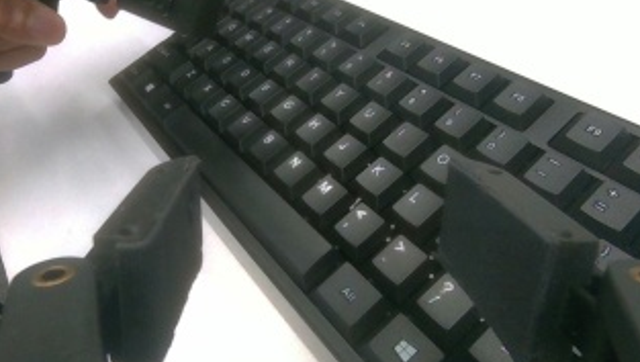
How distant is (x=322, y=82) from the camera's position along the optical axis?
8.04 inches

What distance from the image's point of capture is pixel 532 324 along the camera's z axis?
73 mm

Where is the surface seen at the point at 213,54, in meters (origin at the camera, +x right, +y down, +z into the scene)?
(-0.059, -0.071, 0.240)

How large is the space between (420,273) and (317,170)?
5.7cm

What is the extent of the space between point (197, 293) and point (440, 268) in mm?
95

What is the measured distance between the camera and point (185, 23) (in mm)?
173

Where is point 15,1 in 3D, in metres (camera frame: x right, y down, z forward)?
(-0.134, -0.079, 0.180)

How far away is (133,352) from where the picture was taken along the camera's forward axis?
0.232ft

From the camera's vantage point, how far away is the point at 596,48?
211 mm

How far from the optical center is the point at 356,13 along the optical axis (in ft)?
0.759

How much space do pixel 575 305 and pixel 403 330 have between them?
0.236ft

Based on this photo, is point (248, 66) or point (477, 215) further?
point (248, 66)

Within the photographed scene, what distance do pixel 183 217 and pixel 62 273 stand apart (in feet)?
0.079

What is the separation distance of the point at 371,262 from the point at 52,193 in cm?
18.3

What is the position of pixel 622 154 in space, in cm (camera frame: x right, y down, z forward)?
(9.8, -0.9, 15.2)

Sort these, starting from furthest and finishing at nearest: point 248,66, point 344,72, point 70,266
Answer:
point 248,66 > point 344,72 > point 70,266

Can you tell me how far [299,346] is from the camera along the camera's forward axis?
160 millimetres

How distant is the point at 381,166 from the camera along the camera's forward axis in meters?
0.171

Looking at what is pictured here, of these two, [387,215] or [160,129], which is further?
[160,129]

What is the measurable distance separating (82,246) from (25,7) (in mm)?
113

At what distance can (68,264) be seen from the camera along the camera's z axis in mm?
68

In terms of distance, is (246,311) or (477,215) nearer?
(477,215)

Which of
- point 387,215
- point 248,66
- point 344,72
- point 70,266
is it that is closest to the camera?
point 70,266
